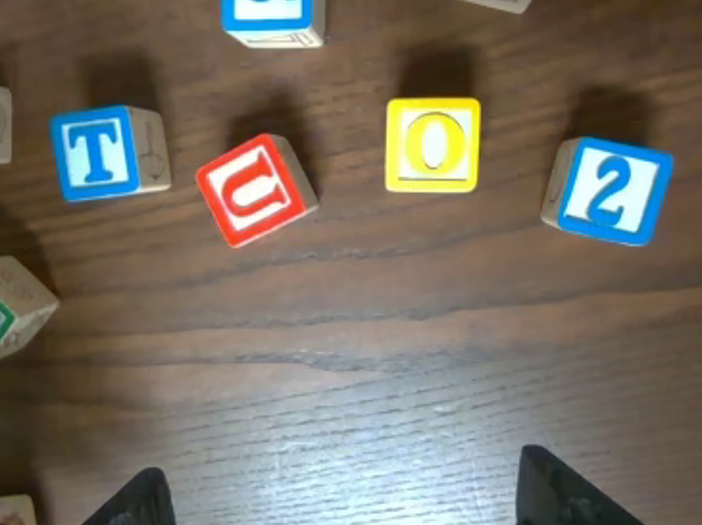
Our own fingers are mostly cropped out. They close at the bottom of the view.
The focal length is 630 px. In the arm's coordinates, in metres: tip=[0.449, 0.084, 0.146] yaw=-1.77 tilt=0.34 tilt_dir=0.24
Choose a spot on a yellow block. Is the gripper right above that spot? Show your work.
Yellow block: at (433, 124)
Going straight down, the gripper lands at: (385, 323)
Error right in the image ≈ 0.016 m
Error up in the image ≈ 0.073 m
Image right, in the arm's axes = (cos(yaw), sin(yaw)) = (cos(-1.77), sin(-1.77)) = (-0.198, -0.980)
Image up, in the arm's axes = (-sin(yaw), cos(yaw)) = (0.980, -0.198)
Move = error right × image right + error up × image up = 0.016 × (-0.198, -0.980) + 0.073 × (0.980, -0.198) = (0.068, -0.030) m
Goal = tip + move = (0.449, 0.084) + (0.068, -0.030) = (0.517, 0.054) m
Distance to move = √(0.068² + (-0.030)²) = 0.074 m
Lined up (within 0.02 m)? 0.074 ≥ 0.02, so no
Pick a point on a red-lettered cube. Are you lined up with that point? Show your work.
Red-lettered cube: at (252, 181)
Going straight down, the gripper lands at: (385, 323)
Error right in the image ≈ -0.045 m
Error up in the image ≈ 0.054 m
Image right, in the arm's axes = (cos(yaw), sin(yaw)) = (cos(-1.77), sin(-1.77)) = (-0.198, -0.980)
Image up, in the arm's axes = (-sin(yaw), cos(yaw)) = (0.980, -0.198)
Move = error right × image right + error up × image up = -0.045 × (-0.198, -0.980) + 0.054 × (0.980, -0.198) = (0.062, 0.033) m
Goal = tip + move = (0.449, 0.084) + (0.062, 0.033) = (0.511, 0.117) m
Distance to move = √(0.062² + 0.033²) = 0.070 m
Lined up (within 0.02 m)? 0.070 ≥ 0.02, so no
